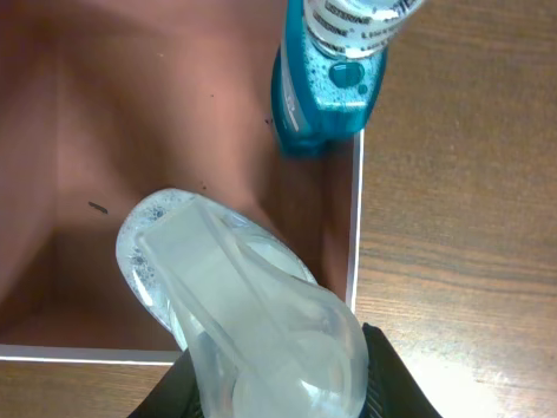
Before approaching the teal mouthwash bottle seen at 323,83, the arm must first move 2.0 centimetres to the right and 5.6 centimetres up.
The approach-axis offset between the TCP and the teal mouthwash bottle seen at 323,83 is 7.5 centimetres.
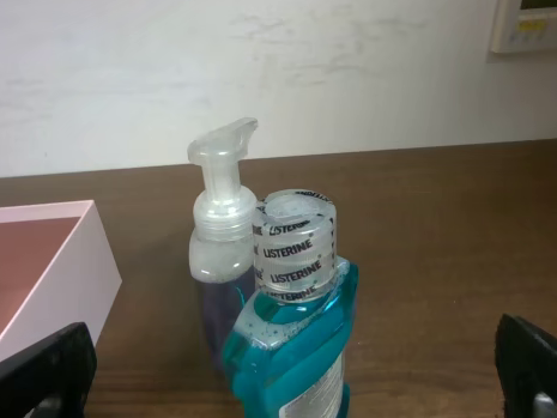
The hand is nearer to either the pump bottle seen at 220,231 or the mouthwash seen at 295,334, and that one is the mouthwash.
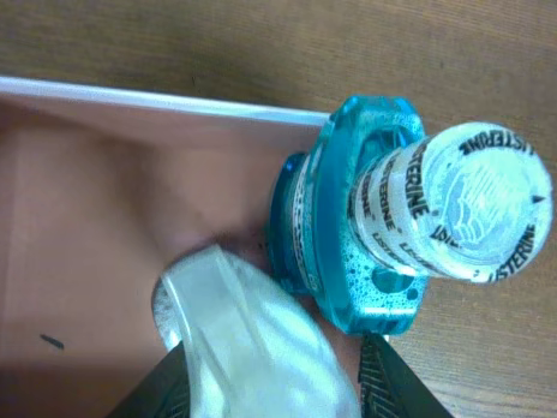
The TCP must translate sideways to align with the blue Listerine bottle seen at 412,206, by 2.8 centimetres to the right.
